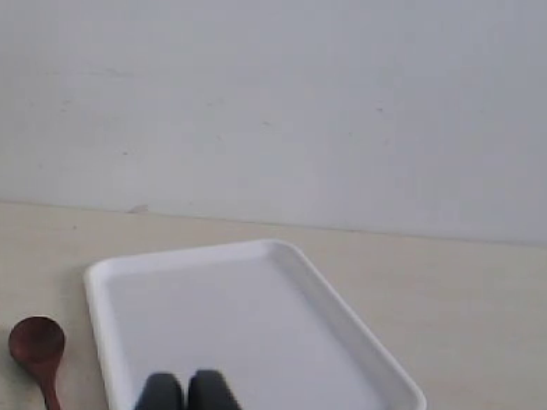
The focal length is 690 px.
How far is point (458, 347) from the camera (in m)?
0.52
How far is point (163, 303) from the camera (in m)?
0.57
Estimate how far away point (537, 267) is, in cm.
63.2
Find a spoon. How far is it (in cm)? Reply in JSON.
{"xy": [35, 339], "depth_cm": 50.4}
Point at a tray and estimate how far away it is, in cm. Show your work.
Location: (250, 311)
Opposite edges: (102, 366), (372, 334)
Size in pixels = sqrt((372 - 102)^2 + (366 - 334)^2) = 272 px
Real size ≈ 20.1 cm
Distance from the camera = focal length * real size / size in pixels = 690 * 20.1 / 272 = 51.0 cm
